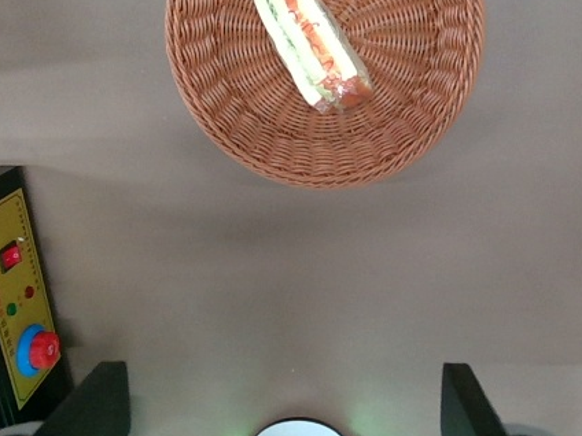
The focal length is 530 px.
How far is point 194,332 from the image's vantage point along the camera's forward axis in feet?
2.28

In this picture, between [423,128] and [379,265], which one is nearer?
[423,128]

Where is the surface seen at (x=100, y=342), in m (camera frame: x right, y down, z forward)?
(-0.245, 0.160, 0.712)

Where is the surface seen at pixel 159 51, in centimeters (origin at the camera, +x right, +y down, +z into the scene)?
(-13.5, -17.3, 55.7)

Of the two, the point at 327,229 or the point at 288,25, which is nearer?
the point at 288,25

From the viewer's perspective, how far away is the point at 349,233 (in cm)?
61.9

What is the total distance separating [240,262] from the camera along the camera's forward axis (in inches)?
25.51

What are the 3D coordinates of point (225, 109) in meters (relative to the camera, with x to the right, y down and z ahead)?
(-0.066, -0.111, 0.545)

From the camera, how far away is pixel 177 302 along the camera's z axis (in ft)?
2.22

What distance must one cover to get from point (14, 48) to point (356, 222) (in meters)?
0.41

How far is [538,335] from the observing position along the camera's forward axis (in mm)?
650

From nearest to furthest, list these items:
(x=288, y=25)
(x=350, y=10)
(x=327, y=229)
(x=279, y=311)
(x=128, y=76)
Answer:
(x=288, y=25)
(x=350, y=10)
(x=128, y=76)
(x=327, y=229)
(x=279, y=311)

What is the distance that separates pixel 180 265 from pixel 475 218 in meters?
0.35

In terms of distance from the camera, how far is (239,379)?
71.6 centimetres

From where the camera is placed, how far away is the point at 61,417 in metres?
0.12

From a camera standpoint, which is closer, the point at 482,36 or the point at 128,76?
the point at 482,36

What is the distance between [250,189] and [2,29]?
30.5cm

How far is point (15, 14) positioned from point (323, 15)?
0.33 meters

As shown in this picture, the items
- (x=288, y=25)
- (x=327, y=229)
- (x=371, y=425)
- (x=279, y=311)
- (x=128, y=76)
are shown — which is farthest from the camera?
(x=371, y=425)

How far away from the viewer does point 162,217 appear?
633 mm

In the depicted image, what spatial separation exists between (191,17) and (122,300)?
14.29 inches

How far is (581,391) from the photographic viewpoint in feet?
2.22

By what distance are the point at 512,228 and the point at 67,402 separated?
562 millimetres
